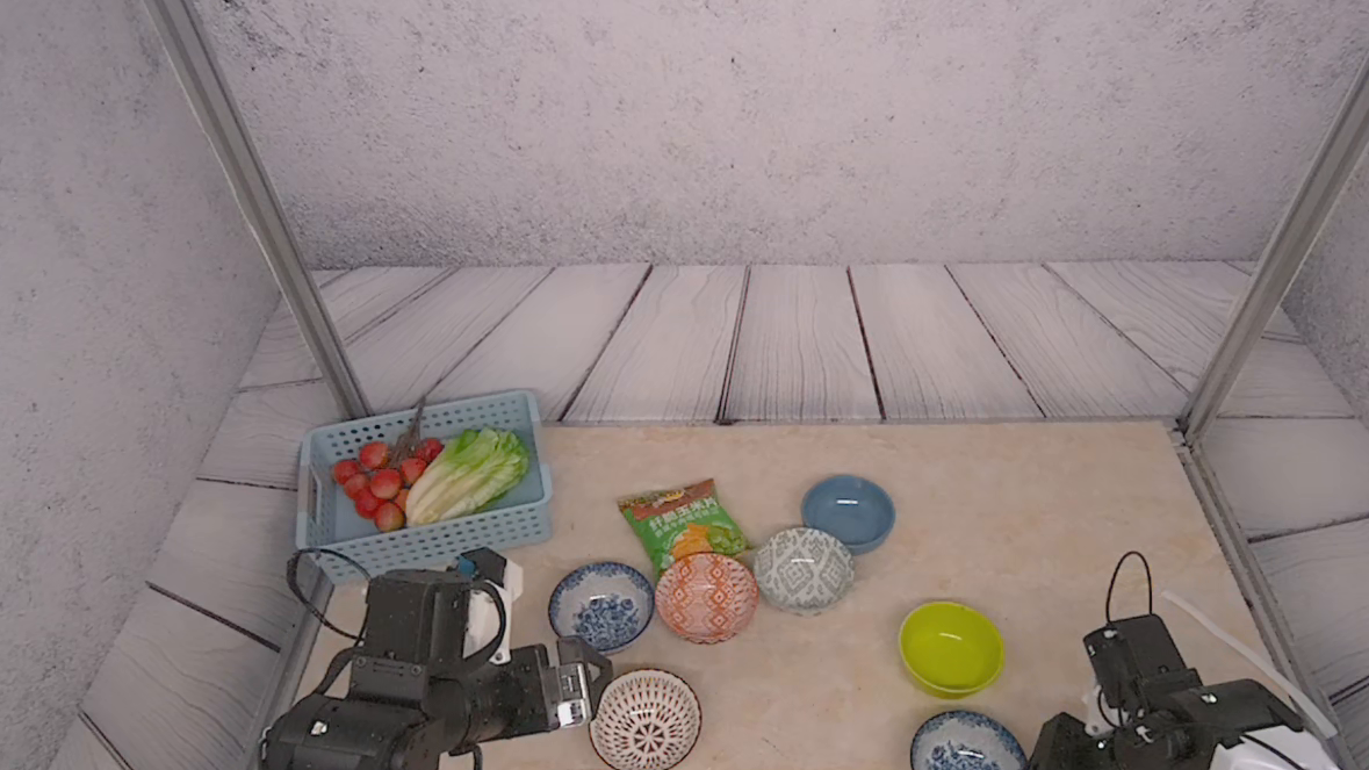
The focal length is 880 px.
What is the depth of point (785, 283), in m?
1.097
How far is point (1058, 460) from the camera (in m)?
1.202
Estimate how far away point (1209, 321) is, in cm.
114.7
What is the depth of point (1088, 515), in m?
1.141
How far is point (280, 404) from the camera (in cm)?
106.4
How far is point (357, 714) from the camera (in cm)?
51.0
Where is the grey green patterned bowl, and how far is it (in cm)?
(804, 569), 106.3 cm
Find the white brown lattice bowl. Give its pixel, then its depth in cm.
(646, 724), 93.0 cm
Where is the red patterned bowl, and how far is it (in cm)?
(703, 596), 103.7 cm
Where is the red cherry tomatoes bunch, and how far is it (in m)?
(377, 481), 1.117 m
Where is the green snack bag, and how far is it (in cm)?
(691, 519), 107.7 cm
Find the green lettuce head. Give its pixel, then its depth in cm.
(477, 467), 110.6 cm
